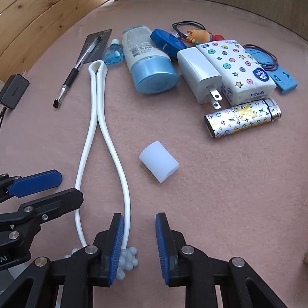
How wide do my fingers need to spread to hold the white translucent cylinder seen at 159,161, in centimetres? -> 2.1 cm.
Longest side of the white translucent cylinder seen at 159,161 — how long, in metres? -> 0.030 m.
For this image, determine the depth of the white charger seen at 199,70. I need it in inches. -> 4.3 in.
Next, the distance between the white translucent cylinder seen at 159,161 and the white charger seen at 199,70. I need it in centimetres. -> 8.4 cm.
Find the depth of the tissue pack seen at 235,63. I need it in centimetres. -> 10.8 cm.
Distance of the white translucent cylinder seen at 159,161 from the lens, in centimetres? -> 12.8 cm.
